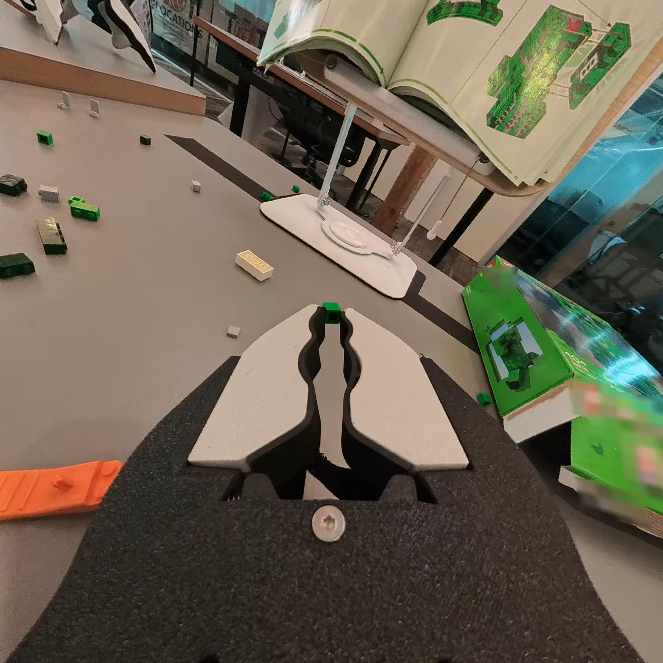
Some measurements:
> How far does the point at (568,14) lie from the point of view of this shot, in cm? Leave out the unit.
24.2
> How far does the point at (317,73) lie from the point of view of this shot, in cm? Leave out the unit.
31.5
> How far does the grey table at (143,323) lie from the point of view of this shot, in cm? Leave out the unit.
18.1
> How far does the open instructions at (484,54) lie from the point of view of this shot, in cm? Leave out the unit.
24.9
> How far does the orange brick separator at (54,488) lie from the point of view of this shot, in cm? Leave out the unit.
10.7
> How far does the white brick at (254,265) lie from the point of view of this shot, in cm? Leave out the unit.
25.7
